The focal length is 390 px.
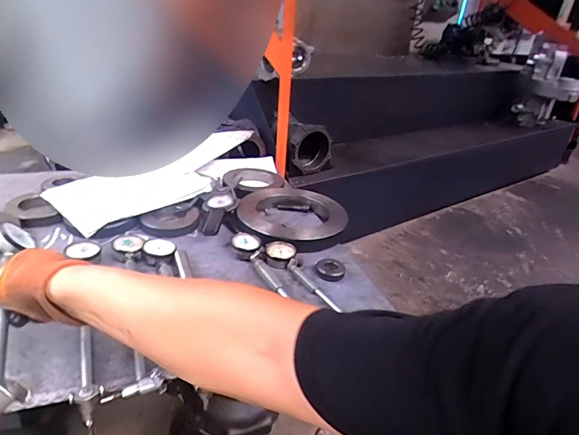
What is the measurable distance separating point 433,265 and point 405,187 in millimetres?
414

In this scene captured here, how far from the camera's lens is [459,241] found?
177.3 cm

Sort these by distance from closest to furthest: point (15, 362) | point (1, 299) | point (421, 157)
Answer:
point (1, 299) → point (15, 362) → point (421, 157)

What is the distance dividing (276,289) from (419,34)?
8.040 feet

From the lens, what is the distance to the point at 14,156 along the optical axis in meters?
2.30

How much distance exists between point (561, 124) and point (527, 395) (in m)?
2.78

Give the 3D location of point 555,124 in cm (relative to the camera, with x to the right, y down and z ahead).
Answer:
(160.0, -55.7, 237.6)

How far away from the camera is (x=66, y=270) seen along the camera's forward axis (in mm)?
388

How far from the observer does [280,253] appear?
72.3 cm

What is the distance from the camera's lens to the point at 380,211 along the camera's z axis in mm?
1942

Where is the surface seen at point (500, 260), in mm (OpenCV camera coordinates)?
(855, 174, 1600)

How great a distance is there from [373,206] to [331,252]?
119.4 centimetres

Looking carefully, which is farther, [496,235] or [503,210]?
[503,210]

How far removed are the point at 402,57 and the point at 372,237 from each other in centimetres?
142.4

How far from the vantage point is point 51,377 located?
1.564 feet

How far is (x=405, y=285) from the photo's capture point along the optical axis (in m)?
1.47

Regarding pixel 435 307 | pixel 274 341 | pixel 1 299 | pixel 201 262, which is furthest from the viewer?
pixel 435 307

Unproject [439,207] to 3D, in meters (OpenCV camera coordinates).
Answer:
(0.768, -0.052, 2.018)

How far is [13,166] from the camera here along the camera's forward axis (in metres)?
2.22

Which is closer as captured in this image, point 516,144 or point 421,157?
point 421,157

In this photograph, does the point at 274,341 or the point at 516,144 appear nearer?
the point at 274,341

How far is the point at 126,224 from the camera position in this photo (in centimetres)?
77.2

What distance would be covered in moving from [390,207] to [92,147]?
5.026 ft
